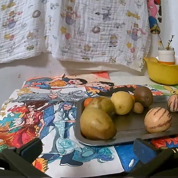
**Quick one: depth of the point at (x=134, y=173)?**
Roughly 6.1 cm from the viewpoint.

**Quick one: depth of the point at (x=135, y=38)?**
Roughly 62.0 cm from the viewpoint.

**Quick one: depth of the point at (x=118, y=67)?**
Roughly 67.5 cm from the viewpoint.

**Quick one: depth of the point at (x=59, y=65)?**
Roughly 63.8 cm from the viewpoint.

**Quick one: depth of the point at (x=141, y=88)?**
Roughly 36.5 cm from the viewpoint.

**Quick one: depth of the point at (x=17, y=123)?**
Roughly 29.5 cm from the viewpoint.

